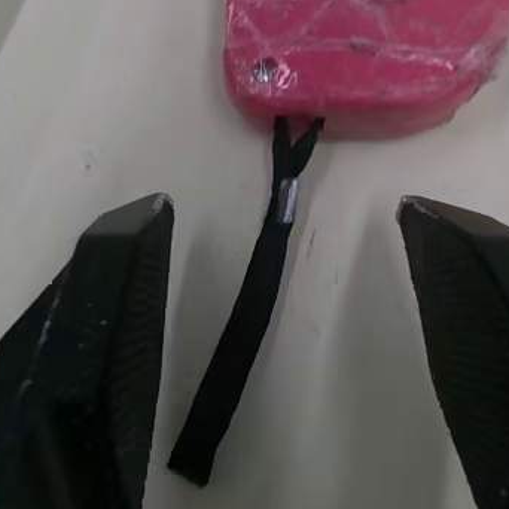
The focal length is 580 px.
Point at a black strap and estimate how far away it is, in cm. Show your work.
Location: (223, 381)
Edge pixels: (191, 481), (298, 139)
Apparent size = √((298 − 191)² + (481 − 139)²) = 358 px
Actual size ≈ 6.6 cm
Distance = focal length × actual size ÷ apparent size = 580 × 6.6 ÷ 358 = 10.7 cm
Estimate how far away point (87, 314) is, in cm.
6.6
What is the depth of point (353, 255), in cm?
11.3
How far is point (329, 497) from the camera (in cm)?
9.7
